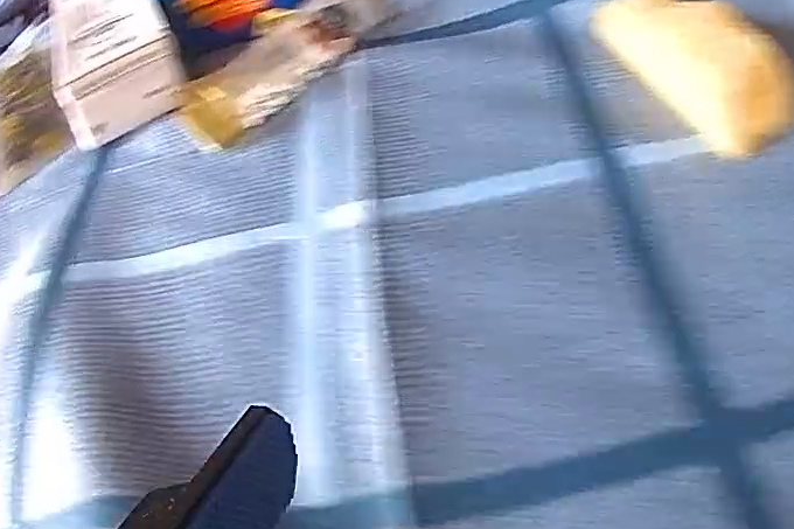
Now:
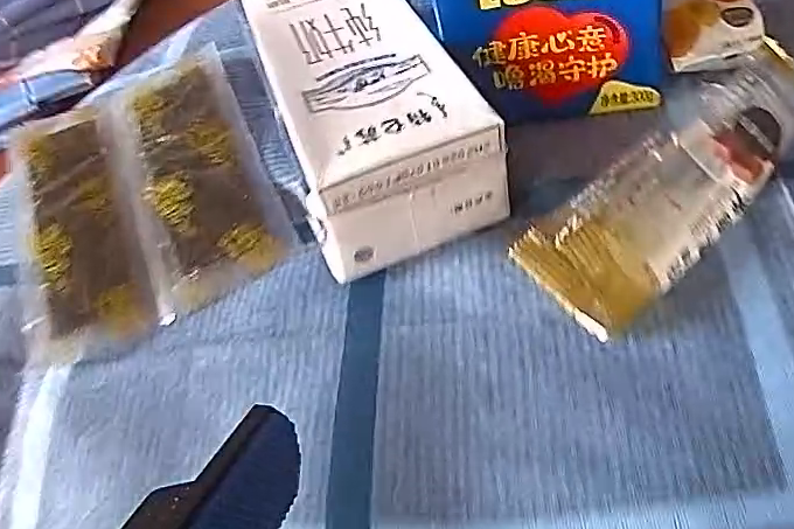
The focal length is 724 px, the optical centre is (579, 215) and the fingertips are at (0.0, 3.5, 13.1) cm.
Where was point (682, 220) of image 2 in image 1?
[261, 79]
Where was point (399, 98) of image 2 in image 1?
[115, 35]
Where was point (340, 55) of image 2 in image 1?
[94, 19]
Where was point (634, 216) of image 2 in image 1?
[237, 80]
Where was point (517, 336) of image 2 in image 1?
[172, 163]
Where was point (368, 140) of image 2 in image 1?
[93, 59]
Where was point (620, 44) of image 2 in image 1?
out of view
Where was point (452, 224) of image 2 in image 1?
[149, 107]
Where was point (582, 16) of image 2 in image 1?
out of view
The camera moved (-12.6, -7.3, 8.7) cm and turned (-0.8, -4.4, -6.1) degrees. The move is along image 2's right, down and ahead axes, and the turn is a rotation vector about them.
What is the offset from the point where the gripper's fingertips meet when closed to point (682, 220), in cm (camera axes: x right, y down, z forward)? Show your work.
Same point in image 1: (261, 79)
Lens distortion: too large to triangulate
Estimated depth ~ 19.4 cm
Right of the camera = (x - centre x) * depth / focal length = (682 - 579) * 19.4 / 724 = 2.8 cm
Down from the camera = (y - centre y) * depth / focal length = (220 - 215) * 19.4 / 724 = 0.1 cm
Offset = (right, down, depth) - fingertips = (2.8, 0.1, 19.4) - (0.0, 3.5, 13.1) = (2.8, -3.4, 6.3) cm
Between the fingers? no
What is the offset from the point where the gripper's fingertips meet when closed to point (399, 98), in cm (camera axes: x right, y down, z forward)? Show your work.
Same point in image 1: (115, 35)
Lens distortion: too large to triangulate
Estimated depth ~ 19.7 cm
Right of the camera ~ -5.0 cm
Down from the camera ~ -3.3 cm
Offset = (right, down, depth) - fingertips = (-5.0, -3.3, 19.7) - (0.0, 3.5, 13.1) = (-5.0, -6.8, 6.6) cm
Between the fingers? no
